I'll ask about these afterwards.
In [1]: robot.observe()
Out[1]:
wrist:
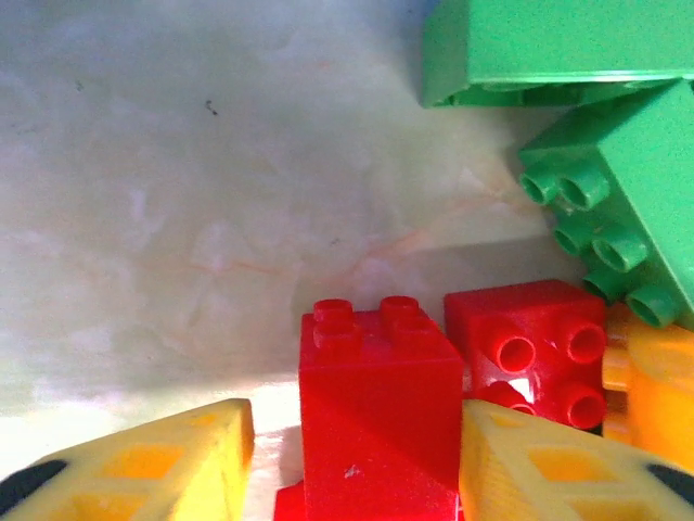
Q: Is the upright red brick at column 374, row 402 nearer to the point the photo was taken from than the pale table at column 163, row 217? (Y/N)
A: Y.
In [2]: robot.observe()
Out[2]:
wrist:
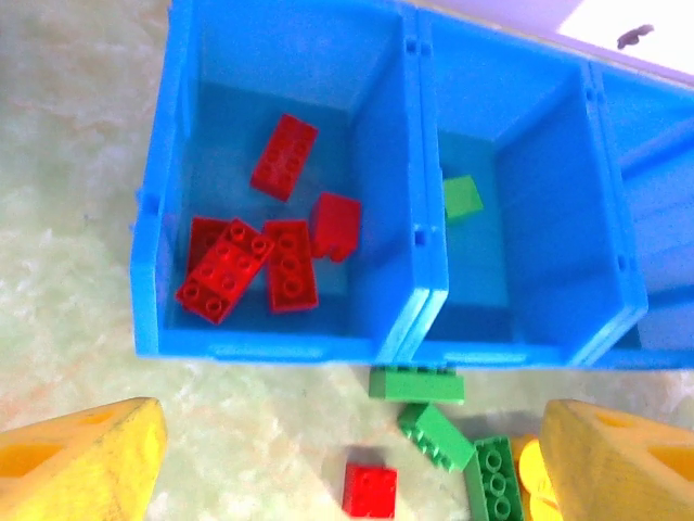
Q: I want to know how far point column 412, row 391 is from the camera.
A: Approx. 11.8 inches.
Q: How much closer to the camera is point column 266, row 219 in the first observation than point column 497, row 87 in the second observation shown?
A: 9.8 inches.
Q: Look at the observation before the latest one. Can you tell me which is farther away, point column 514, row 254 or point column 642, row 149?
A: Point column 514, row 254.
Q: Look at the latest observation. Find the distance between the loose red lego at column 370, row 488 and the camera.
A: Approx. 11.1 inches.
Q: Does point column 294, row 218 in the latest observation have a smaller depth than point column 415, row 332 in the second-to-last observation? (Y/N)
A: N.
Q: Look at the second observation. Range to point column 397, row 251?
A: Approx. 10.1 inches.
